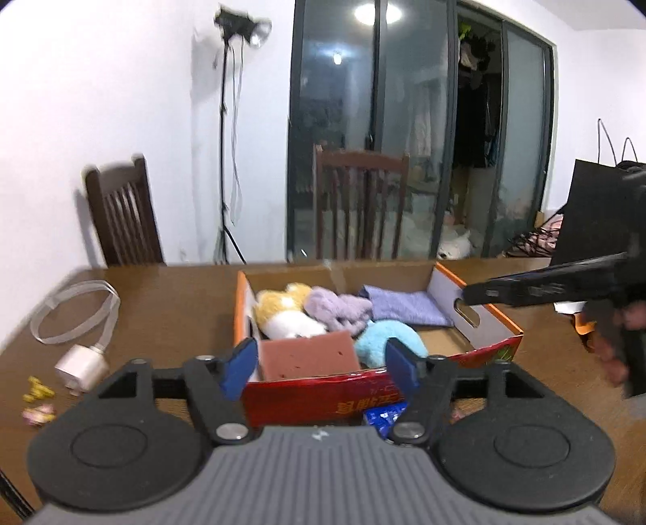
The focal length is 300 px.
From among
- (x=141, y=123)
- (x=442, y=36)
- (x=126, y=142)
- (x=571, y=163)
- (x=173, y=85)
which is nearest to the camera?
(x=126, y=142)

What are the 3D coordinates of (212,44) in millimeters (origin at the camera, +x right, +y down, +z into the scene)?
(-668, -1323, 1387)

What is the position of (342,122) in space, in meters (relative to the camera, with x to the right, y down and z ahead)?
(0.129, -0.947, 1.887)

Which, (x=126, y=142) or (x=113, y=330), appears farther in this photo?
(x=126, y=142)

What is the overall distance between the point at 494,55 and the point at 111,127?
3193 millimetres

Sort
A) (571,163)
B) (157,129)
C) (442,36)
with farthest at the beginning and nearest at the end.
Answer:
(571,163) → (442,36) → (157,129)

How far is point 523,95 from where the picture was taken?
6.151 ft

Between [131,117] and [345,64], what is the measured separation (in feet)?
4.83

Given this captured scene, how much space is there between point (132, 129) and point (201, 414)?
3.704ft

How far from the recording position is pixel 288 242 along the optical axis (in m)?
2.05

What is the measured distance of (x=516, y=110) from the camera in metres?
1.92

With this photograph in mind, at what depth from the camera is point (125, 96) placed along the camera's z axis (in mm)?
733

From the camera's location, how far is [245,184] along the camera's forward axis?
180.5cm

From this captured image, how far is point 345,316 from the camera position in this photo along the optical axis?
389 millimetres

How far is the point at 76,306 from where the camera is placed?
42.2 cm

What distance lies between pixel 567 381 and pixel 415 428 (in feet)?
1.43

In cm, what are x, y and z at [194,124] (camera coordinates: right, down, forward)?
(-77.9, -84.0, 158.2)

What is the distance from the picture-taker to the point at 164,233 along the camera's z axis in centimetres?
127.0

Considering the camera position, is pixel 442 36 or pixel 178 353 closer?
pixel 178 353

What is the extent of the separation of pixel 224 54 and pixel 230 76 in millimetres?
195

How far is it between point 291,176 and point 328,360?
71.30 inches

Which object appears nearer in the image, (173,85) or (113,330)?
(113,330)

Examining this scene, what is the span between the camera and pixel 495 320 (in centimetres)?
35.8
